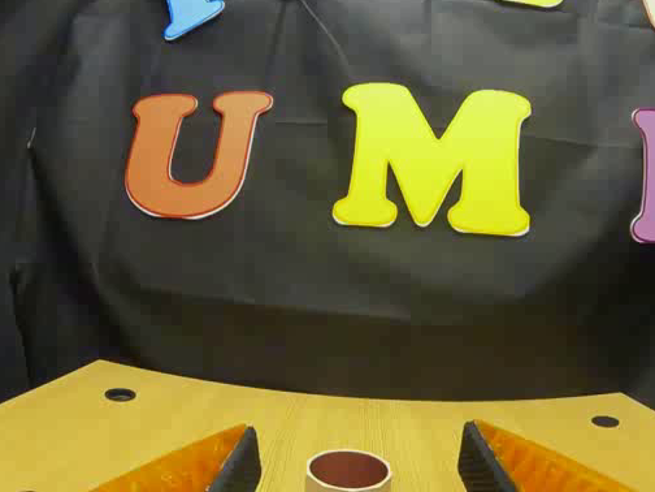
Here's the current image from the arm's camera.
Depth reading at the surface at (163, 228) in cm? Tell me briefly.
Answer: Maybe 73.6 centimeters.
distance from camera to the surface at (552, 389) in cm? Tell me briefly.
Answer: Approximately 66.2 centimeters.
Depth estimate for the surface at (525, 21), please. Answer in cm. Tell me briefly.
Answer: 69.4 centimeters or so.
whats closer to the camera the surface at (539, 379) or the surface at (141, 52)
Tell me briefly.
Answer: That would be the surface at (539, 379).
If I'm looking through this camera, how far away is the surface at (547, 188) in cm? Tell me briefly.
Answer: Around 67.2 centimeters.
Camera-to-surface at (536, 17) range in cm? Tell me briefly.
Answer: 69.4 centimeters.
